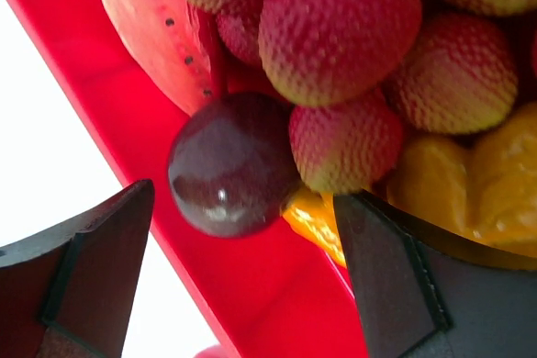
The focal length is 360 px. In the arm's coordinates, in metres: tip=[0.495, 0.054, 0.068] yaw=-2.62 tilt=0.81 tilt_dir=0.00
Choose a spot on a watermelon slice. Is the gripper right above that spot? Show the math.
Watermelon slice: pixel (171, 37)
Spot straight below the gripper: (242, 188)
Offset right in the picture ≈ -0.048 m
Offset up in the picture ≈ 0.053 m
Picture right, in the arm's axes = (cos(yaw), sin(yaw)) = (cos(-2.62), sin(-2.62)) = (-0.867, -0.498)
Picture up, in the arm's axes = (-sin(yaw), cos(yaw)) = (0.498, -0.867)
Move = offset right * picture right + offset up * picture up = -0.048 * (-0.867, -0.498) + 0.053 * (0.498, -0.867) = (0.068, -0.022) m
Goal = tip + move = (0.495, 0.054) + (0.068, -0.022) = (0.563, 0.032) m
Distance to move = sqrt(0.068^2 + (-0.022)^2) = 0.071 m
Lined up (within 0.02 m)? 0.071 >= 0.02, so no
